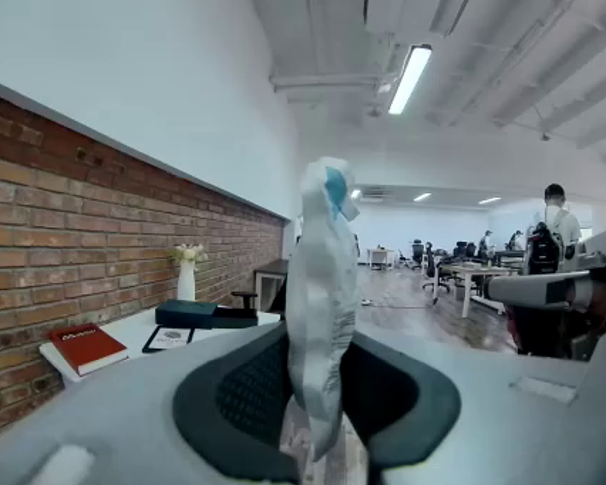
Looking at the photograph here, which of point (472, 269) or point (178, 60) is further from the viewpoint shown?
point (472, 269)

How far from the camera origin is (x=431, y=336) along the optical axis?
2.320 m

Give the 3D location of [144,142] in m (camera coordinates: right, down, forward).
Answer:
(-0.604, -0.364, 0.650)

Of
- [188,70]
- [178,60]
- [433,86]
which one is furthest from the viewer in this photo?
[433,86]

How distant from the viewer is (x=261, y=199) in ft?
6.600

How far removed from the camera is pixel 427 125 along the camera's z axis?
10.663ft

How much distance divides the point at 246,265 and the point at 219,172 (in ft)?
3.679

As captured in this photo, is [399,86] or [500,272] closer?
[399,86]

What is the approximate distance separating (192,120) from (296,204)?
9.010ft

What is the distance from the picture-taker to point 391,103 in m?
2.270

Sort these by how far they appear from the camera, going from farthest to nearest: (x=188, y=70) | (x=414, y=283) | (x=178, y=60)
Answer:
1. (x=414, y=283)
2. (x=188, y=70)
3. (x=178, y=60)

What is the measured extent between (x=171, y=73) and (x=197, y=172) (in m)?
0.498

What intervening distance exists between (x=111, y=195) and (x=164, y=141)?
309 millimetres

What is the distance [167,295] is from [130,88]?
3.219 feet

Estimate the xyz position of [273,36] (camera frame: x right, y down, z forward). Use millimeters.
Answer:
(-300, -2042, 1568)

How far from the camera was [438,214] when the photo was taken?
16.297 feet

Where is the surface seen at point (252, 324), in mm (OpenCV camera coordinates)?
(-214, 354, 884)

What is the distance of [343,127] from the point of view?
3438 mm

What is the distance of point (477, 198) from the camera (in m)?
4.493

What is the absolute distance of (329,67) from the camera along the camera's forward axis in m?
2.103

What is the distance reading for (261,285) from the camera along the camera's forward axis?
2.399 meters

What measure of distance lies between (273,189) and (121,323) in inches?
78.21

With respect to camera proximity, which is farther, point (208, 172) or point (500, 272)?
point (500, 272)
